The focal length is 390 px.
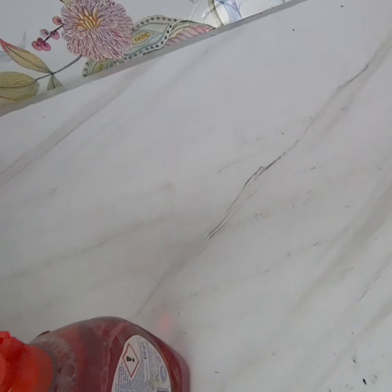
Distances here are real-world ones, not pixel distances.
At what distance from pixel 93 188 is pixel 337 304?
30.4cm

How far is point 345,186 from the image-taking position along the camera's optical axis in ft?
1.261

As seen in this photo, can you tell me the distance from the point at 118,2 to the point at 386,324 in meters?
0.488

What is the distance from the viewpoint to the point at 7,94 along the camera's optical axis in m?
0.624

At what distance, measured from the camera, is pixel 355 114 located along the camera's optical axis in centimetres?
42.0

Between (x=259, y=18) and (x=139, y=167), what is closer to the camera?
(x=139, y=167)

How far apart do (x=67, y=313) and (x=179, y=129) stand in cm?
22.7

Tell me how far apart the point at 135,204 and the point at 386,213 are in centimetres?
27.2

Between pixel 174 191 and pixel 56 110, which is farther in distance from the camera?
pixel 56 110

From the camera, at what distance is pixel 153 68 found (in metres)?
0.553

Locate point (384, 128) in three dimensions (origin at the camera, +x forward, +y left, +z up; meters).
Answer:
(0.400, -0.207, 0.070)

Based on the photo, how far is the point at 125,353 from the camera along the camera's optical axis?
249mm

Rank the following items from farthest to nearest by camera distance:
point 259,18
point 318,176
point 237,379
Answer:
1. point 259,18
2. point 318,176
3. point 237,379

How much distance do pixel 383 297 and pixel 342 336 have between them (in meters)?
0.051

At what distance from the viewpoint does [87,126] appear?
1.768 ft

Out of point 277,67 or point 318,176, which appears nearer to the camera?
point 318,176

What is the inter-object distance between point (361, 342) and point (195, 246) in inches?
7.39

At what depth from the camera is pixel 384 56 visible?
1.460 feet

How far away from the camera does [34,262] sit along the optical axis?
1.530 feet

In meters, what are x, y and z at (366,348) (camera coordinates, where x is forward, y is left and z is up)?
(0.306, -0.148, -0.124)

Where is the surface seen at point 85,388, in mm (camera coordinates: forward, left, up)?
(212, 56, -94)

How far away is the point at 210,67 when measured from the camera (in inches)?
20.55

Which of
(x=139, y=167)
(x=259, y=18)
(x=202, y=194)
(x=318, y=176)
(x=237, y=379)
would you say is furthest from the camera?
(x=259, y=18)
